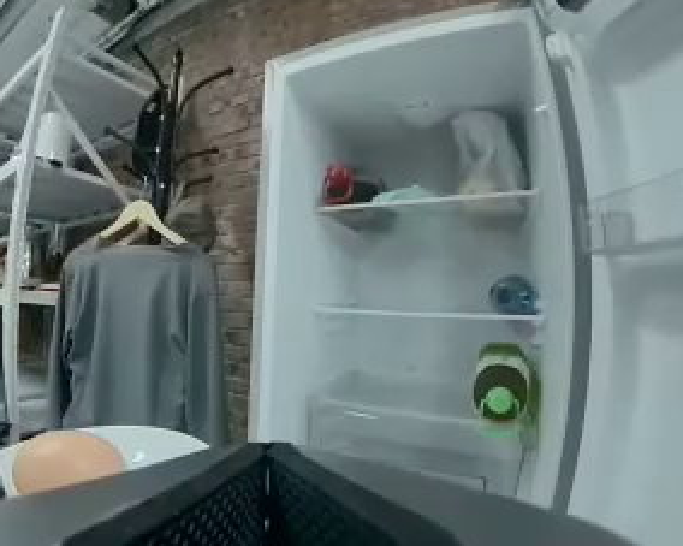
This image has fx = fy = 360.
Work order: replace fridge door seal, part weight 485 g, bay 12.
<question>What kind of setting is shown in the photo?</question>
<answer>It is an indoor room with an open fridge, a clothes stand and a storage rack.</answer>
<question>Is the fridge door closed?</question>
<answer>No, it's open.</answer>
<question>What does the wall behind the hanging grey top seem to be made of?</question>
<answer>Brick</answer>
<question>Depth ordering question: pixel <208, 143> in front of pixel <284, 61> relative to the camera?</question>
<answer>No</answer>
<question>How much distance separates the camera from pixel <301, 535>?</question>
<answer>Around 8.6 cm</answer>
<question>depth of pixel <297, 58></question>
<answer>Around 60.0 cm</answer>
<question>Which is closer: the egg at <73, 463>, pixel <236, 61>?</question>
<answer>The egg at <73, 463></answer>
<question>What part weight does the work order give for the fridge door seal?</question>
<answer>The part weight given is 485 g.</answer>
